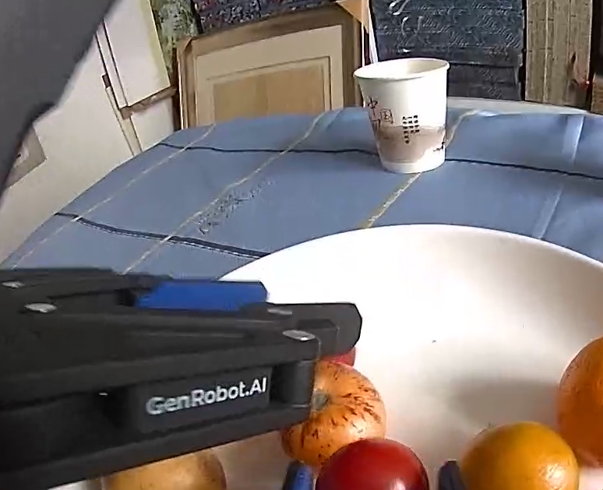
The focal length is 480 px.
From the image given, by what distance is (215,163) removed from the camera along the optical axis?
0.503 meters

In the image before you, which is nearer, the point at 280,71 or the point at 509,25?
the point at 509,25

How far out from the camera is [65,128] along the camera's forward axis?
1280 mm

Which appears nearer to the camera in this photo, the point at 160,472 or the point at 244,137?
the point at 160,472

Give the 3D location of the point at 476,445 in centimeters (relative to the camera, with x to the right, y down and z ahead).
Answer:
(5.0, 5.7, 12.2)

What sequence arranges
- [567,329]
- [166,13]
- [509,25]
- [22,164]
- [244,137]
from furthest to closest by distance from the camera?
[166,13] → [22,164] → [509,25] → [244,137] → [567,329]

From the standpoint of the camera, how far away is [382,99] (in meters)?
0.349

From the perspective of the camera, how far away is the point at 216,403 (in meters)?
0.083

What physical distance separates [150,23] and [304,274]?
1.501m

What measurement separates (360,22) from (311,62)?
17.2cm

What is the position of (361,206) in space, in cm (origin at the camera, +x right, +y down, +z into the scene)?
(4.2, -2.8, 34.3)

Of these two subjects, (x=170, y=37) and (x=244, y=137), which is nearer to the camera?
(x=244, y=137)

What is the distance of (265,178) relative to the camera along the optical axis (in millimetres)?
432

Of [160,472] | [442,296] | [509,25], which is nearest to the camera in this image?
[160,472]

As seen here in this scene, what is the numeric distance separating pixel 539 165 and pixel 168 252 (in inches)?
11.60

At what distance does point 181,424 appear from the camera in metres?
0.078

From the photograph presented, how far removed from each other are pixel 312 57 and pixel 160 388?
127.0 centimetres

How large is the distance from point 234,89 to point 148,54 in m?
0.353

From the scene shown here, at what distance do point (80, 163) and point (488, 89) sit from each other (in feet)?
3.777

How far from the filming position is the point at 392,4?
1148 mm

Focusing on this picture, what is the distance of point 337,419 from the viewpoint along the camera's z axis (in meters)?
0.145

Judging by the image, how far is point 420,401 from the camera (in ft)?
0.584

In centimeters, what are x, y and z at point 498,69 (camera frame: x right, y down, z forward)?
(47.1, -47.0, 109.9)
